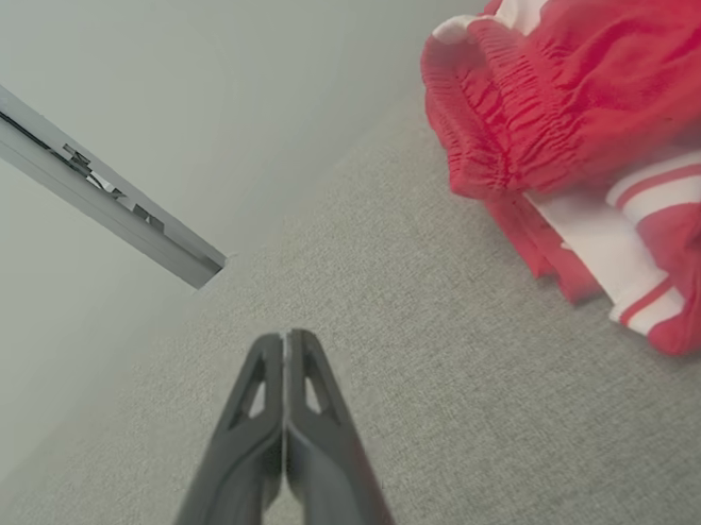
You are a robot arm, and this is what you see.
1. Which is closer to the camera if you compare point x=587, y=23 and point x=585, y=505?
point x=585, y=505
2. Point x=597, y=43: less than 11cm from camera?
no
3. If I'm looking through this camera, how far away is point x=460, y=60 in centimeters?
approx. 21.6cm
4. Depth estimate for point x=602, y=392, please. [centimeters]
approx. 16.7cm
